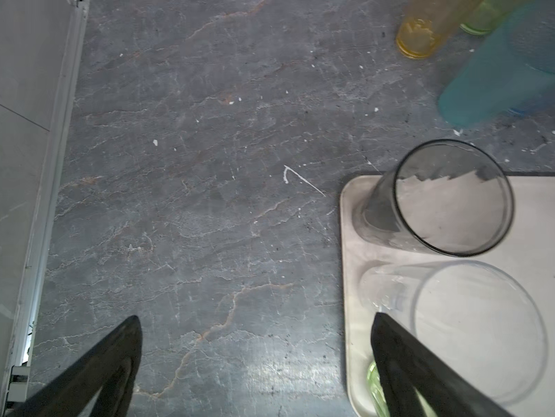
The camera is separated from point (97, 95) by three hundred fifty-three millimetres.
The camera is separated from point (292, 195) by three hundred twenty-eight millimetres.
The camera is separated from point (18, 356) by three hundred eleven millimetres.
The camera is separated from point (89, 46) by three hundred sixty-eight millimetres.
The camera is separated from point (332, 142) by three hundred forty-one millimetres.
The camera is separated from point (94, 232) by three hundred eighteen millimetres.
